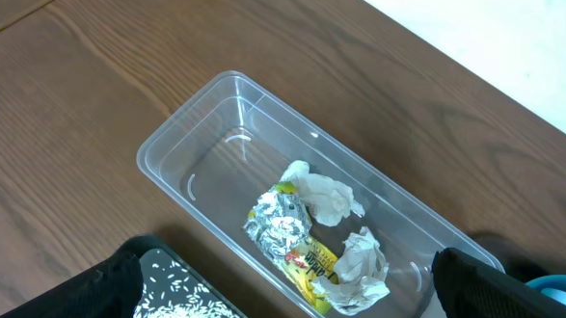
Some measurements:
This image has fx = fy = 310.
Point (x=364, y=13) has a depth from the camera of 492 millimeters.
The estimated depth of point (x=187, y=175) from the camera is 368 millimeters.
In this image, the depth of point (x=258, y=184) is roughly 373 millimeters.
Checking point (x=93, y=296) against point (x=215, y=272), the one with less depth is point (x=93, y=296).
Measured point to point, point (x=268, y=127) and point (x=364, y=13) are 281 millimeters apart.
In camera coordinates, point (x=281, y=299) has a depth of 328 millimeters.
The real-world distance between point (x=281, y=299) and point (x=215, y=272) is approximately 75 millimeters.
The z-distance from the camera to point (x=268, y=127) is 355 millimeters.
